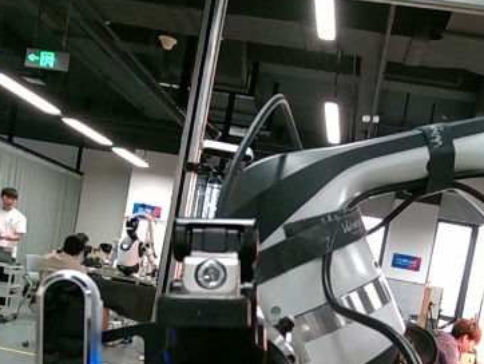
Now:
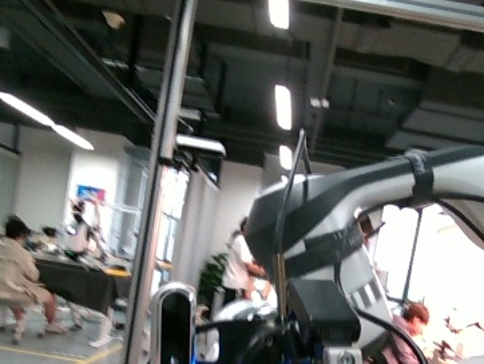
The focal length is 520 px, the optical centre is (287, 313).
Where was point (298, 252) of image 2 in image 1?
[277, 241]
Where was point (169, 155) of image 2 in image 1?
[195, 160]
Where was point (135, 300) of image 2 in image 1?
hidden
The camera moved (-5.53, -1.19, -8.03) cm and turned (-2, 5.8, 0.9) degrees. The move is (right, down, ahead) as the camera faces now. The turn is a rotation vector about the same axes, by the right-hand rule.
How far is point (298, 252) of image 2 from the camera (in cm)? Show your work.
In image 1: (277, 241)
Lens distortion: small
With the camera's turn undone = (277, 241) rotated by (2, -5.8, -0.9) degrees = (223, 222)
Parallax in x = 223 - 298 = -75 px
Pixels from centre = 223 - 287 = -64 px
Depth = (focal length * move right - pixels from centre * move ahead) / parallax = (520 * (-5.53) - (-64) * (-8.03)) / (-75) = (-2875.6 - 513.92) / (-75) = -3389.52 / (-75) = 45.2 cm
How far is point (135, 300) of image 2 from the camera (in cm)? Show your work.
In image 1: hidden, so can't triangulate
Depth ≈ 131.2 cm
